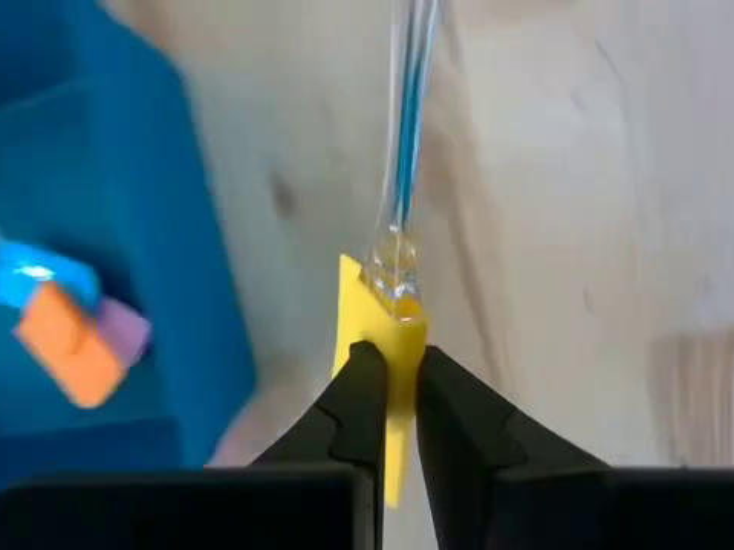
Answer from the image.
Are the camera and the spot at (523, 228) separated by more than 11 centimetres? Yes
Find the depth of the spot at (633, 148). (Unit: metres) 0.180 metres
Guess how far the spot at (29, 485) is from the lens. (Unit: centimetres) 3.5 centimetres
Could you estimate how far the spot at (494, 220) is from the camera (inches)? 7.7 inches
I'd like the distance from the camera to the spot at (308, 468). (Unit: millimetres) 36 millimetres
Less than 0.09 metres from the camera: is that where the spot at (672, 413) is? No
